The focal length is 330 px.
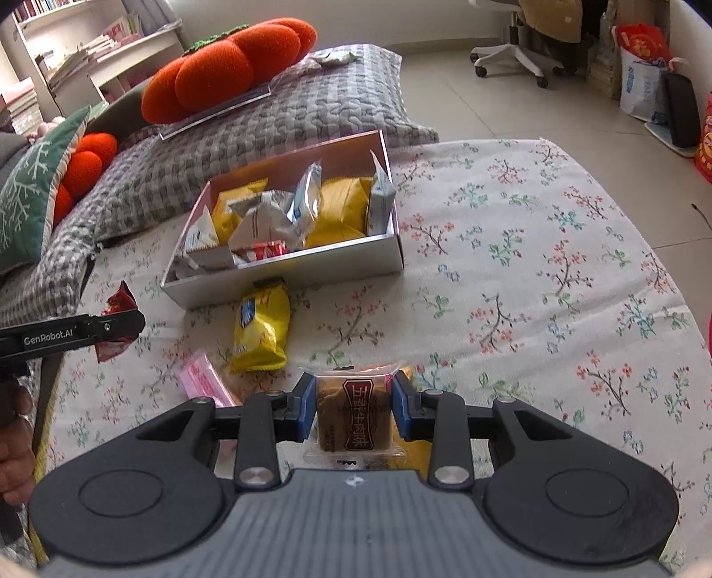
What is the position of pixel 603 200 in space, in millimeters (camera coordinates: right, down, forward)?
(296, -121, 295)

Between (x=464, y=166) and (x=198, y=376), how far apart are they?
0.376m

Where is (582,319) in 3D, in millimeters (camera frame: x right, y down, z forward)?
(191, 14, 228)

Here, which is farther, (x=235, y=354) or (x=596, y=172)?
(x=596, y=172)

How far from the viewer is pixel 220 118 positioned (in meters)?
0.493

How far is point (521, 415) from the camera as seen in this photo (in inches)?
3.13

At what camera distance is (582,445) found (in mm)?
57

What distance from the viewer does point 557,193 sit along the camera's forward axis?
31.4 cm

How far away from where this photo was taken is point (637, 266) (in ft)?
0.780

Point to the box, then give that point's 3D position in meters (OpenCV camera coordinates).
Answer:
(319,262), at (-0.029, -0.034, 0.283)

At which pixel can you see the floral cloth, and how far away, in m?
(534, 266), 0.268 m

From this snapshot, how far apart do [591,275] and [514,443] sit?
26.5 cm

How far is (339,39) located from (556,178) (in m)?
2.047

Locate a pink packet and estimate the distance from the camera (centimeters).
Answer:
(204, 377), 25.8 centimeters

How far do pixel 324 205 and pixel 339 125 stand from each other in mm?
174

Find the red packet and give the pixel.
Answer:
(121, 300)

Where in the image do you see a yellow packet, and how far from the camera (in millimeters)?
(260, 326), 268 millimeters

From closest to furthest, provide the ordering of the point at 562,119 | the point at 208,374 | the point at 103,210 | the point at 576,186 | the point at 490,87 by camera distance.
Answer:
1. the point at 208,374
2. the point at 576,186
3. the point at 103,210
4. the point at 562,119
5. the point at 490,87

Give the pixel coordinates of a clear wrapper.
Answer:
(353, 411)

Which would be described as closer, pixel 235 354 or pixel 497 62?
pixel 235 354

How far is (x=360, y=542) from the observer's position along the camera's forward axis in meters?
0.041

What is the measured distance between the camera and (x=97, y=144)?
0.569m

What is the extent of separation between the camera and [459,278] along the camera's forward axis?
0.280 metres
